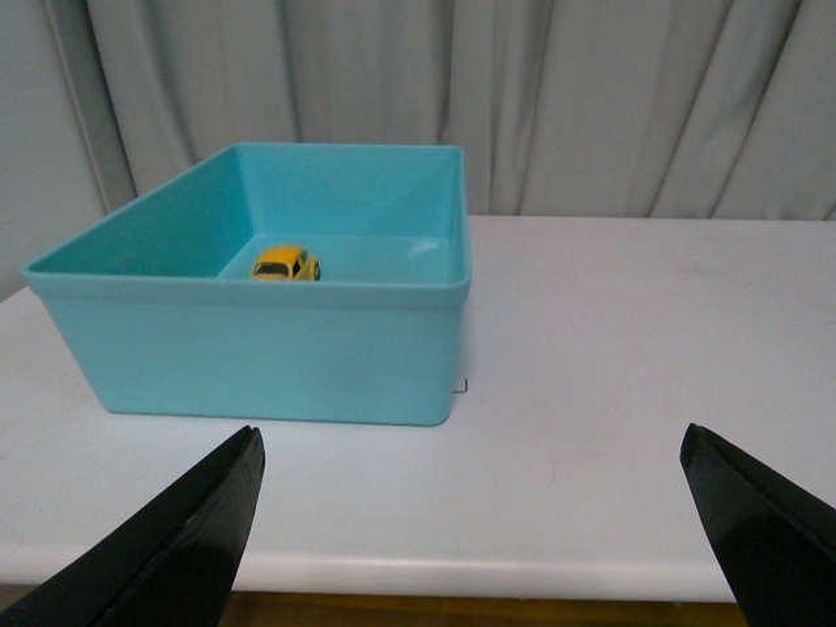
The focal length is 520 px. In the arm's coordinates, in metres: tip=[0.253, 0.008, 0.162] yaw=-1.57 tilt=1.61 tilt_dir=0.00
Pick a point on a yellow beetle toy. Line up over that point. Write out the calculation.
Yellow beetle toy: pixel (286, 265)
Spot straight below the gripper: below the image
Gap right in the image ≈ -0.120 m
Gap up in the image ≈ 0.353 m
Image right, in the arm's axes = (cos(yaw), sin(yaw)) = (cos(-1.57), sin(-1.57)) = (0.001, -1.000)
Image up, in the arm's axes = (-sin(yaw), cos(yaw)) = (1.000, 0.001)
Move = gap right × image right + gap up × image up = -0.120 × (0.001, -1.000) + 0.353 × (1.000, 0.001) = (0.353, 0.120) m
New position = tip + move = (0.253, 0.008) + (0.353, 0.120) = (0.606, 0.128) m
Length of the move = √(0.353² + 0.120²) = 0.373 m
Already lined up (within 0.02 m)? 0.373 ≥ 0.02, so no
